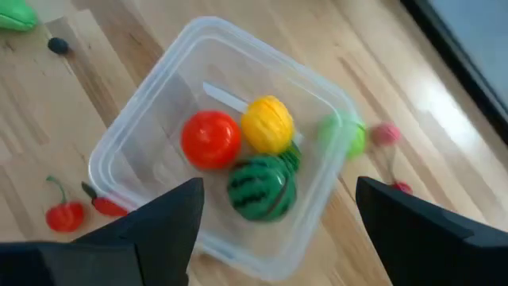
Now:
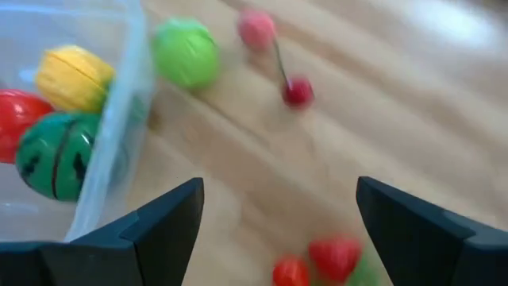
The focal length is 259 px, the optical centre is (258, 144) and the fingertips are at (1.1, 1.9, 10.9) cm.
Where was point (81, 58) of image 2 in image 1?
[284, 113]
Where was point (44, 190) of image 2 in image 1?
[255, 214]
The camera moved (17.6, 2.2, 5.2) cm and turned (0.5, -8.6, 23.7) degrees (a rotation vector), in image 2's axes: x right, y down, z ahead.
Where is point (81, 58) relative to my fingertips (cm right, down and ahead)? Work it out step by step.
Match in image 1: (284, 113)
Lens distortion: small
Corrected for the turn = (284, 113) rotated by (-0.5, 8.6, -23.7) degrees = (308, 99)
Disparity in x = 308 - 81 = 227 px
Pixels from centre = 308 - 258 = 50 px
Depth = (focal length × move right - pixels from centre × move ahead) / disparity = (259 × 17.6 - 50 × 5.2) / 227 = (4558.4 - 260) / 227 = 4298.4 / 227 = 18.9 cm
Right of the camera ≈ -13.1 cm
Down from the camera ≈ -6.4 cm
From the fingertips = (right, down, depth) - fingertips = (-13.1, -6.4, 18.9) - (1.1, 1.9, 10.9) = (-14.2, -8.3, 8.0) cm
Between the fingers? no
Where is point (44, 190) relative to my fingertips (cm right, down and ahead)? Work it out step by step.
Match in image 1: (255, 214)
Lens distortion: small
Corrected for the turn = (255, 214) rotated by (-0.5, 8.6, -23.7) degrees = (323, 205)
Disparity in x = 323 - 44 = 279 px
Pixels from centre = 323 - 258 = 65 px
Depth = (focal length × move right - pixels from centre × move ahead) / disparity = (259 × 17.6 - 65 × 5.2) / 279 = (4558.4 - 338) / 279 = 4220.4 / 279 = 15.1 cm
Right of the camera ≈ -12.7 cm
Down from the camera ≈ 2.7 cm
From the fingertips = (right, down, depth) - fingertips = (-12.7, 2.7, 15.1) - (1.1, 1.9, 10.9) = (-13.8, 0.8, 4.2) cm
Between the fingers? no
